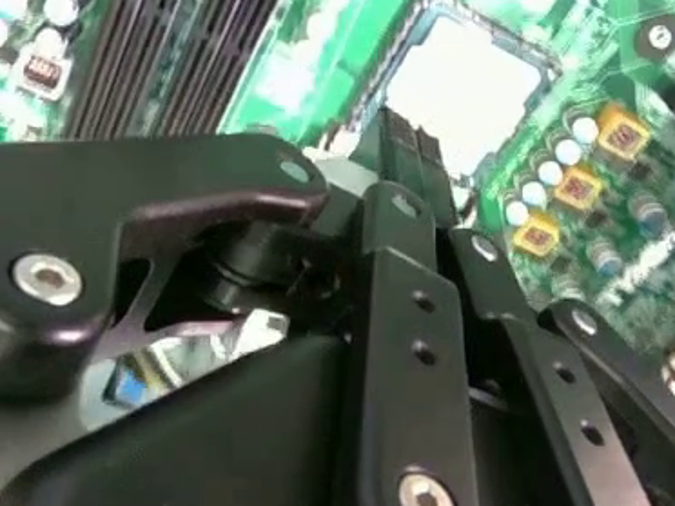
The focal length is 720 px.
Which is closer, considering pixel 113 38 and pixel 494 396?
pixel 494 396

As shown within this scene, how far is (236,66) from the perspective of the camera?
182 millimetres

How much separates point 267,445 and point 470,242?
73 mm

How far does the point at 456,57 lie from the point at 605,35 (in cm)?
3.8

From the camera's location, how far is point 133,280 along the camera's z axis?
9.8 centimetres

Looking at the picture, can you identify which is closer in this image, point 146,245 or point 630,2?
point 146,245

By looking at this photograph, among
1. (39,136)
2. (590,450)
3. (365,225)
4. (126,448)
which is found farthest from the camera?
(39,136)

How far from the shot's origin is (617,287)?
0.750 feet

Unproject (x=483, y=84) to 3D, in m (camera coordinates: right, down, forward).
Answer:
(0.037, -0.043, 0.183)

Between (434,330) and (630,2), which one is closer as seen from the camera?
(434,330)

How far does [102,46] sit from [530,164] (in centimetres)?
11.7

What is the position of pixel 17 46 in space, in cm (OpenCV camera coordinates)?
(-8.0, -5.2, 18.2)

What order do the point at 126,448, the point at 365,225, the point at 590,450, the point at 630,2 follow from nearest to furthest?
the point at 126,448 < the point at 590,450 < the point at 365,225 < the point at 630,2

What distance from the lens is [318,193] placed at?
0.116 metres

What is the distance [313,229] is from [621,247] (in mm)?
138

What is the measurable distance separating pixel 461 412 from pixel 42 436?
0.044 m

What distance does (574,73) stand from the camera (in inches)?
7.38

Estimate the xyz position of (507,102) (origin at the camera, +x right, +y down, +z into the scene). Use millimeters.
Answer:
(44, -39, 186)

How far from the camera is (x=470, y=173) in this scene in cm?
19.9

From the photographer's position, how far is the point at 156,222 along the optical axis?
9.2 cm

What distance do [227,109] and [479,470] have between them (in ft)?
0.434

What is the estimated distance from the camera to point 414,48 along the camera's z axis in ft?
0.587

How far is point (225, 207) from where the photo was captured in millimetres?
103
